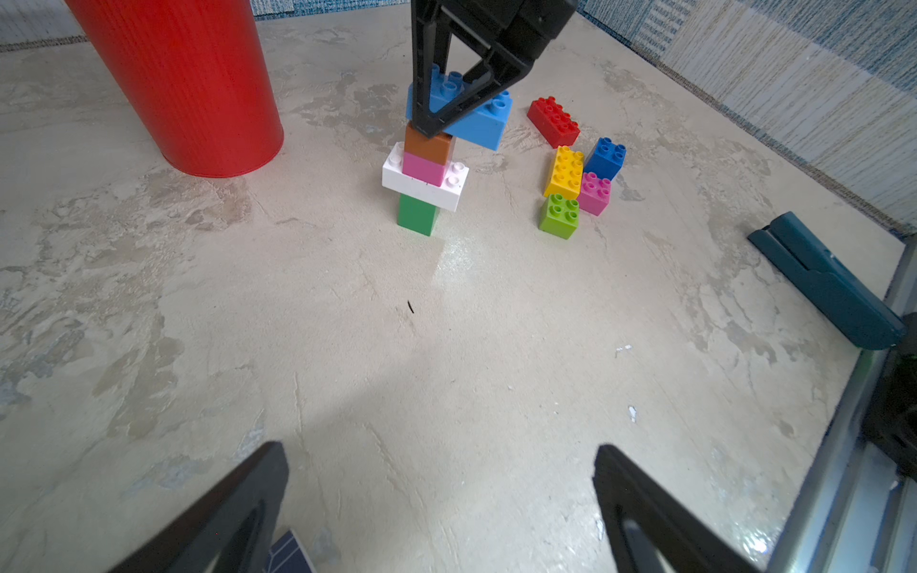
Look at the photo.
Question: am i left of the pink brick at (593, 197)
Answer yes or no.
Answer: Yes.

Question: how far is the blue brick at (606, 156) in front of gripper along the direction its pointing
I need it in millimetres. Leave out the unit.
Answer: 306

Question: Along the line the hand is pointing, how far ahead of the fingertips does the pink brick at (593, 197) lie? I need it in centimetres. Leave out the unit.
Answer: 27.3

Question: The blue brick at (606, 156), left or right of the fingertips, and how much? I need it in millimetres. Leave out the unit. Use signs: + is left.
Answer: -176

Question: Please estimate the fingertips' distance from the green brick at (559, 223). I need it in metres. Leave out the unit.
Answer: 0.262

